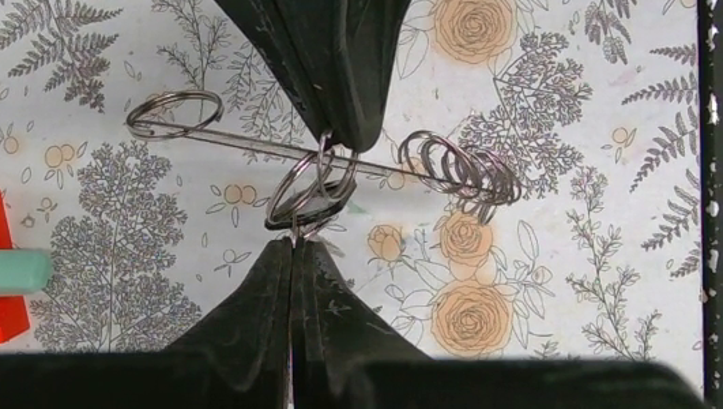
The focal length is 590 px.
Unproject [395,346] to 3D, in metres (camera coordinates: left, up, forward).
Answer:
(-0.004, -0.020, 0.083)

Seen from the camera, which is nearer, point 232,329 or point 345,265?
point 232,329

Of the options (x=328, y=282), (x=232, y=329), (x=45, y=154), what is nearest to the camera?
(x=232, y=329)

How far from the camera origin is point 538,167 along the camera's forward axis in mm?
298

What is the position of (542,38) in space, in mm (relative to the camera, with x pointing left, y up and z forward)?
(-88, 82, 293)

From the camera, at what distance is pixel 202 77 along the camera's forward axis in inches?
11.37

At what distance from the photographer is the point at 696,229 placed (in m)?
0.302

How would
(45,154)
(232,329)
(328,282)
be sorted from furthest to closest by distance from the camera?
(45,154) → (328,282) → (232,329)

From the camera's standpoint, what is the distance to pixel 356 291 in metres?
0.299

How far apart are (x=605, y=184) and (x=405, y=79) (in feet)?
0.365

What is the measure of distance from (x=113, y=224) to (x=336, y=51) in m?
0.227

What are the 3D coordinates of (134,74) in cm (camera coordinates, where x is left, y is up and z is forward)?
(11.7, 6.7, 28.8)

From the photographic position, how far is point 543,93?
0.967ft

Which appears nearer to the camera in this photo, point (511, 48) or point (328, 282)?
point (328, 282)

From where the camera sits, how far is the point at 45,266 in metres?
0.270

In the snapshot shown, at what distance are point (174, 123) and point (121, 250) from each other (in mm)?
71

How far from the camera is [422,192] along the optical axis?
29.7 cm

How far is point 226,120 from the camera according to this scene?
0.954ft

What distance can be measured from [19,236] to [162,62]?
11.9 centimetres

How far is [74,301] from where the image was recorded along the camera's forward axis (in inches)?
11.63

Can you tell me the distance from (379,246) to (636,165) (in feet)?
0.434

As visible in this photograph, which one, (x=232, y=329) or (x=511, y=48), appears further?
(x=511, y=48)

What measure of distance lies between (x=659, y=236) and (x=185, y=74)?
0.249 m
